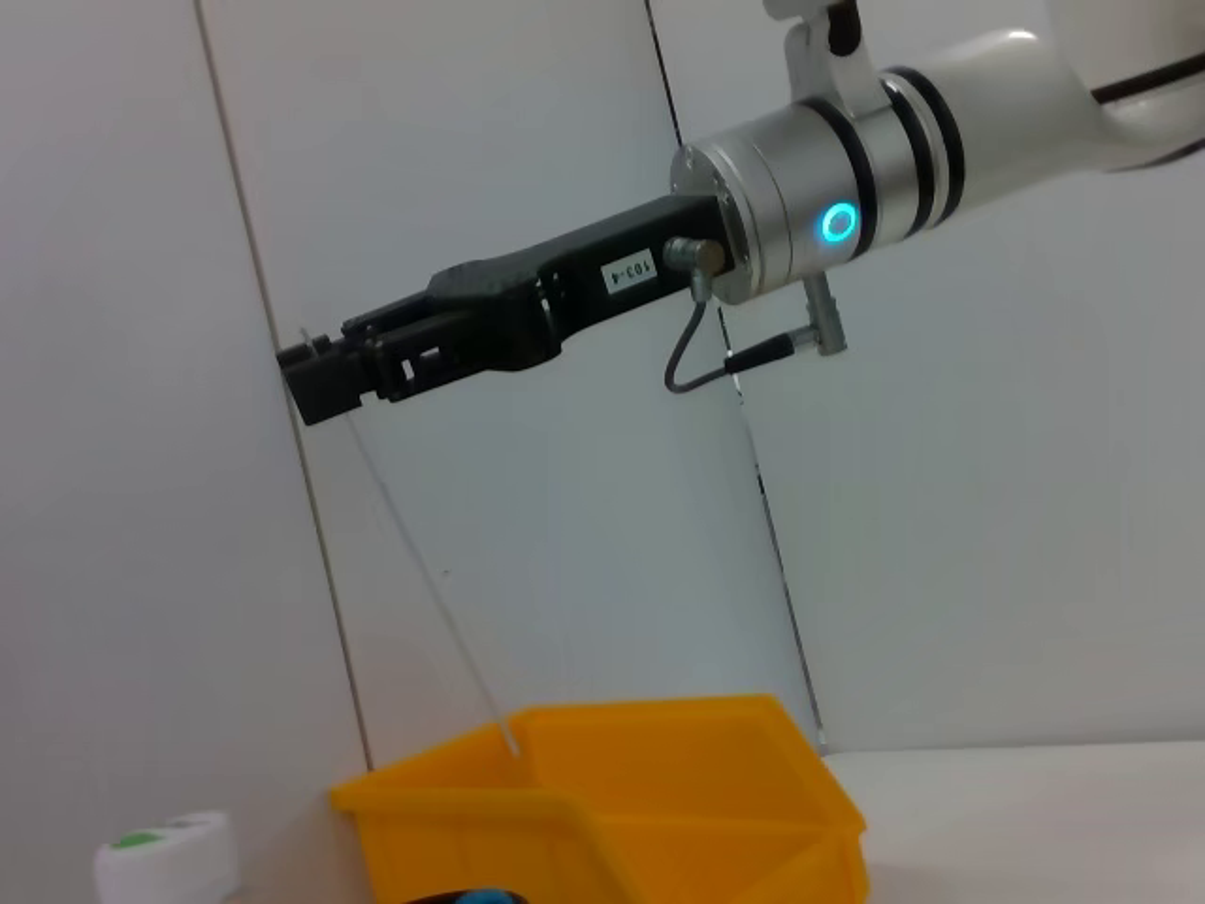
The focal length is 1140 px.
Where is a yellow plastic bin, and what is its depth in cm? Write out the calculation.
Location: (680, 801)
Edge pixels: (334, 800), (848, 800)
Apparent size = 848 - 334 = 514 px
Real size ≈ 25.2 cm
Depth = focal length · real size / apparent size = 1140 · 25.2 / 514 = 55.9 cm
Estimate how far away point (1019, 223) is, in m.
0.76
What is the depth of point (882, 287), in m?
0.82
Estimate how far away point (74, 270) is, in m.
0.54
